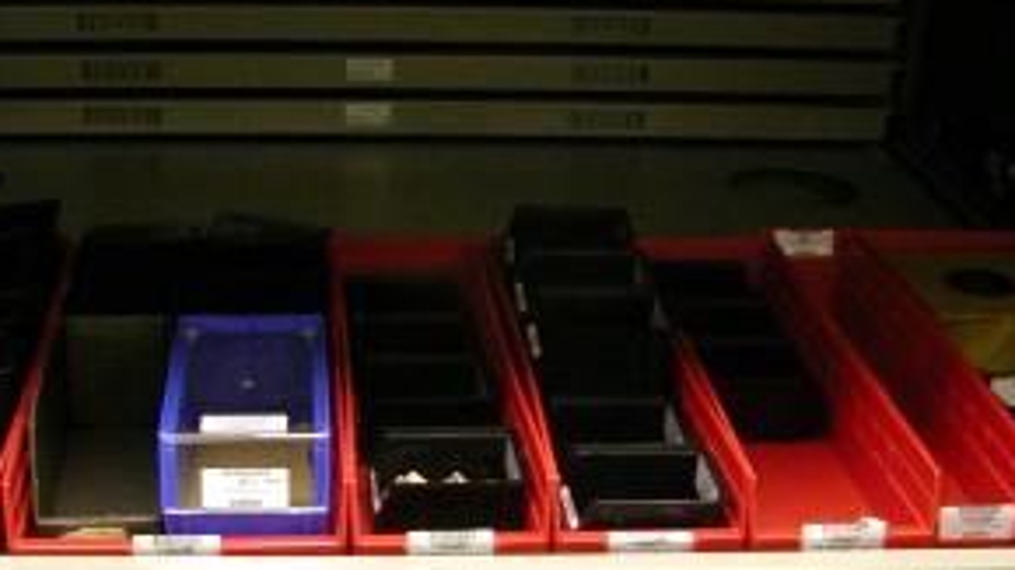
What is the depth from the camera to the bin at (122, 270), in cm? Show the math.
Edges: (70, 270), (191, 269)
Physical size across the line of sight ≈ 13.0 cm
Size in pixels = √((191 − 70)² + (270 − 269)²) = 121 px
Focal length ≈ 1680 px
Distance = focal length × physical size / size in pixels = 1680 × 13.0 / 121 = 180.5 cm
